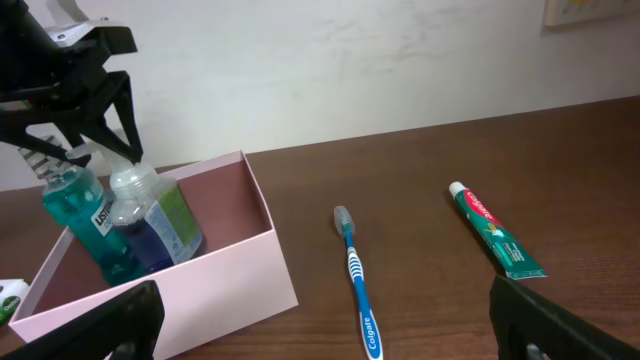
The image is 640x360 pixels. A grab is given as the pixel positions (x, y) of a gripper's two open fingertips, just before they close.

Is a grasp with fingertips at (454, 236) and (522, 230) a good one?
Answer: Yes

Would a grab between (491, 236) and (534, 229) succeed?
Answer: No

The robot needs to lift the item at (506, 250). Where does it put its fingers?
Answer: [[459, 233], [508, 224]]

